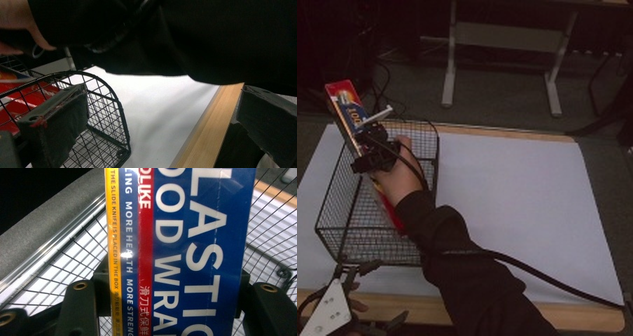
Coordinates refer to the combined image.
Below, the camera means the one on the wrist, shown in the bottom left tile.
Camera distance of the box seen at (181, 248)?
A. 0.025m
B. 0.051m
B

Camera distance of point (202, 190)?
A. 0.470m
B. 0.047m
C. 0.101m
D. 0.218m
B

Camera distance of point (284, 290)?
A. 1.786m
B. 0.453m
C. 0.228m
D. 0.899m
C

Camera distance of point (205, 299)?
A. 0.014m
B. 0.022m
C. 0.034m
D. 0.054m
D

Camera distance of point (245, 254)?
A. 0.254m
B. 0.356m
A

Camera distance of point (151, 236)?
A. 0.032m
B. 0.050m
B

